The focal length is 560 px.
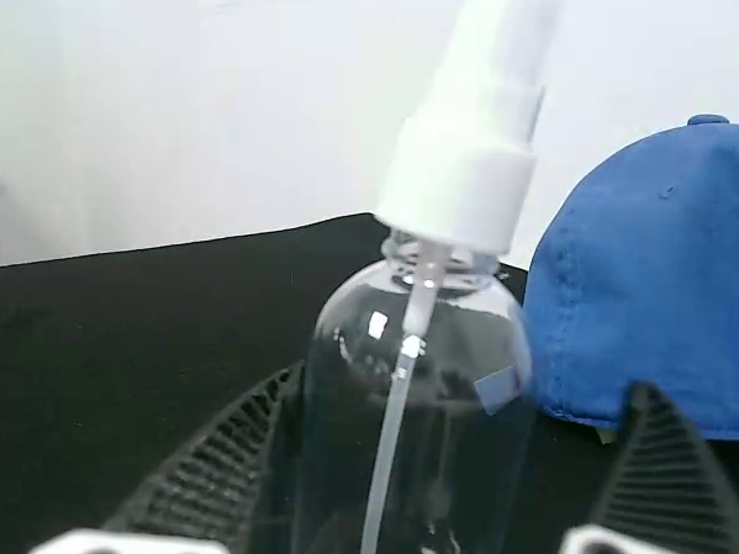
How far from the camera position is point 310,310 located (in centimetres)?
29.9

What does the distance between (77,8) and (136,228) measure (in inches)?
13.58

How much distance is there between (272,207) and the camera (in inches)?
25.77

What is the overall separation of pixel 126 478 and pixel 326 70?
0.448 metres

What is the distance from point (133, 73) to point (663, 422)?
865 mm

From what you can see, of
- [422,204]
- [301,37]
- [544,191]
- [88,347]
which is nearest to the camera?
[422,204]

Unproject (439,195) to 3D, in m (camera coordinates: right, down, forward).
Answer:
(0.011, -0.012, 0.085)

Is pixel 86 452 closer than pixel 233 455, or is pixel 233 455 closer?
pixel 233 455

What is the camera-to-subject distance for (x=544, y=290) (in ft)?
0.779

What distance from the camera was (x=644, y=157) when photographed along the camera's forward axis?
239 mm

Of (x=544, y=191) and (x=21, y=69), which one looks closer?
(x=544, y=191)

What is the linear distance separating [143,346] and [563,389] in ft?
0.584

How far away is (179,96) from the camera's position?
0.737 meters

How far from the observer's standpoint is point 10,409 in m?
0.201

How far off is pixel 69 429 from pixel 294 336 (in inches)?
4.11

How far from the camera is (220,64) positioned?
0.657m

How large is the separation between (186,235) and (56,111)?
0.436 m

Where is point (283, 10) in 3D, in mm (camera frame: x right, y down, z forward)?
(-85, -264, 557)

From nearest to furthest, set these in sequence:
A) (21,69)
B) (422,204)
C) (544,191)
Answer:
(422,204) → (544,191) → (21,69)

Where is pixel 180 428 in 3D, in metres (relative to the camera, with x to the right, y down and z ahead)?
(-0.066, 0.053, 0.198)

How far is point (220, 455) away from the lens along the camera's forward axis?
9.5 centimetres

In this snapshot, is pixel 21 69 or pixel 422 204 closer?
pixel 422 204

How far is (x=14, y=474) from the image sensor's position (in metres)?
0.172
